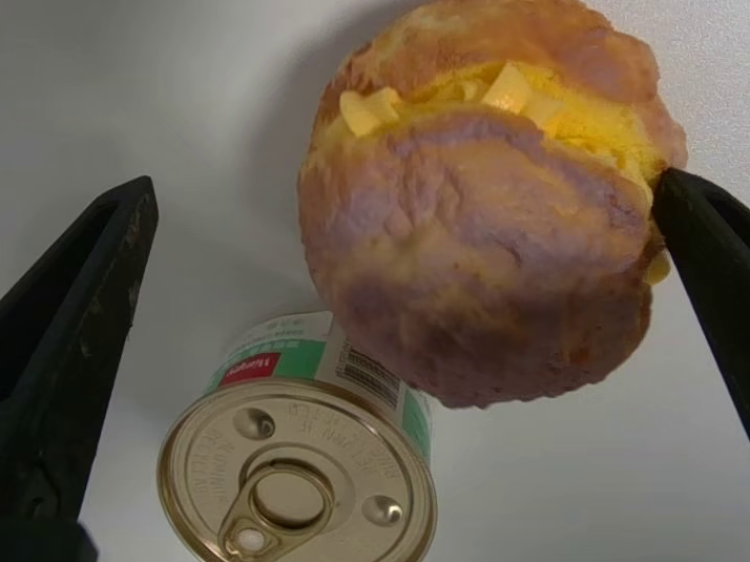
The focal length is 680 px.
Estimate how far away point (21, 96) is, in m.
0.175
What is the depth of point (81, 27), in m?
0.166
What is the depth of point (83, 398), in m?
0.086
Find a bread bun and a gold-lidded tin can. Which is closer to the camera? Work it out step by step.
Bread bun: at (499, 134), depth ≈ 10.4 cm
Gold-lidded tin can: at (293, 476), depth ≈ 15.8 cm
Comparison: 10.4 < 15.8
Closer: bread bun
